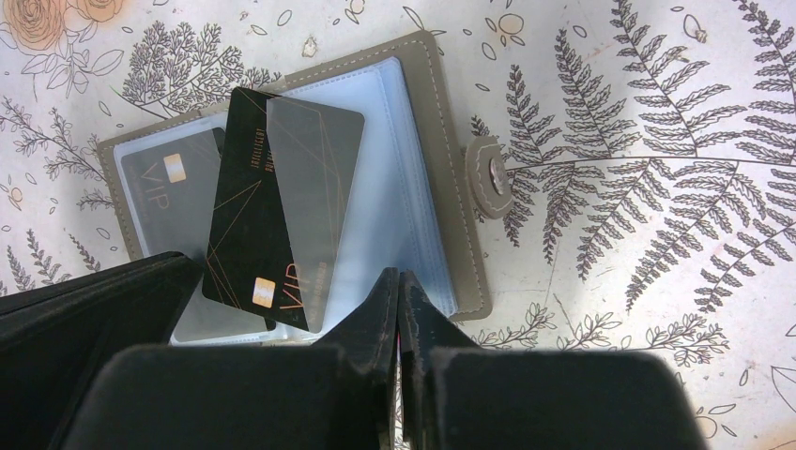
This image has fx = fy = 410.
Compared with the jaws, the dark VIP card near x=291, y=142 is off to the left.
In the pointing direction, the distance still to close between the jaws and the dark VIP card near x=291, y=142 is 1.5 inches.
